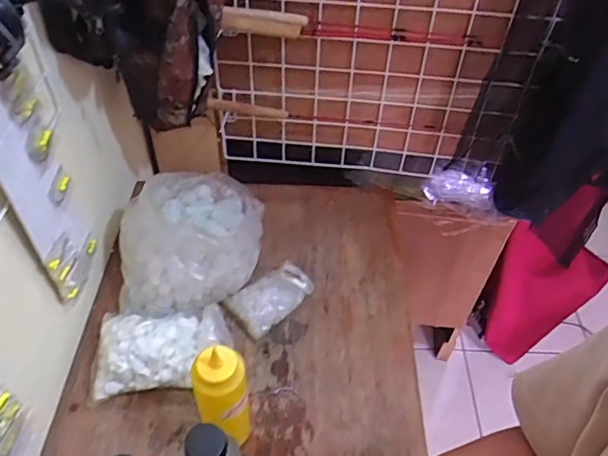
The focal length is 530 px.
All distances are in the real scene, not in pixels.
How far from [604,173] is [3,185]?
0.895m

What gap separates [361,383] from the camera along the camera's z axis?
29.41 inches

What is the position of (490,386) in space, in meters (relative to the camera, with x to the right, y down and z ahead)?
(0.535, 0.454, 1.512)

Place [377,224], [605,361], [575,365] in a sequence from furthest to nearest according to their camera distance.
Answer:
[377,224] > [575,365] > [605,361]

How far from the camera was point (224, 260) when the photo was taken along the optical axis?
75.2 cm

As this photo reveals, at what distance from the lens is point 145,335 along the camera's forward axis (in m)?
0.729

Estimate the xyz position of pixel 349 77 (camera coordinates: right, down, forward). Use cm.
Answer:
(7.8, -25.6, 89.7)

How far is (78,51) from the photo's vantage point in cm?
66.1

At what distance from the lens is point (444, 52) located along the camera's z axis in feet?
2.729

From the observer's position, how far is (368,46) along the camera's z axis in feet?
2.763

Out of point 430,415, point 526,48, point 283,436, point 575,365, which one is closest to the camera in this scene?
point 575,365

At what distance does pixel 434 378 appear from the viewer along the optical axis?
1539 mm

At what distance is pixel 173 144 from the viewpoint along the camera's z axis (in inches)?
40.14

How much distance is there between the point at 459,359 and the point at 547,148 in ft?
2.797

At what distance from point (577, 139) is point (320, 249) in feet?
1.487

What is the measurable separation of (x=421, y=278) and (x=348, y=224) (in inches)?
16.78

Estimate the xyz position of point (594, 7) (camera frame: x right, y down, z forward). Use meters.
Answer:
(0.392, -0.297, 0.713)

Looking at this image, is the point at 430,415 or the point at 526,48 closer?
the point at 526,48

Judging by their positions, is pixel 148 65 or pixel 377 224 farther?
pixel 377 224

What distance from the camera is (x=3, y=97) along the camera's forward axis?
50.2 centimetres

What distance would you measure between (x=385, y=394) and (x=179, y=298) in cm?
32.3

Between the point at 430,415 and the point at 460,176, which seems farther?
the point at 430,415

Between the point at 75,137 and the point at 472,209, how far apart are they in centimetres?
74.8
